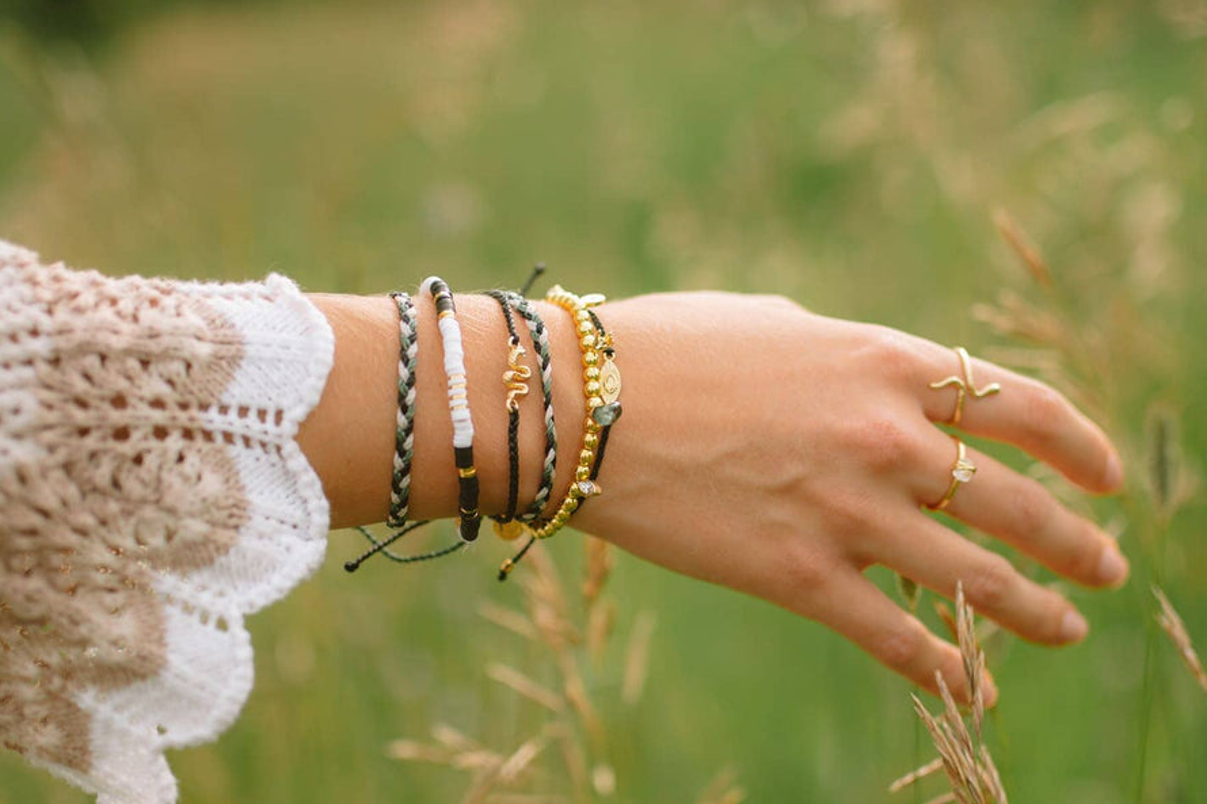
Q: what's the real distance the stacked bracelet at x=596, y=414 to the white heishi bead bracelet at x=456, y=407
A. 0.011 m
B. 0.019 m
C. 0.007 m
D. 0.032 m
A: D.
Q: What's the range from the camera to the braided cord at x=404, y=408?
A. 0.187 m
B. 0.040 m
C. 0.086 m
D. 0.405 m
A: D.
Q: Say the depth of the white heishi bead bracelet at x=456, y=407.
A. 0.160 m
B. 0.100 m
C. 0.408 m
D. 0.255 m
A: C.
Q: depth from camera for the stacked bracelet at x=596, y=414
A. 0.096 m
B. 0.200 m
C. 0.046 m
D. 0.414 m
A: D.
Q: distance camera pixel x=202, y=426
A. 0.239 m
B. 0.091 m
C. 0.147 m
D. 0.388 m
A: D.
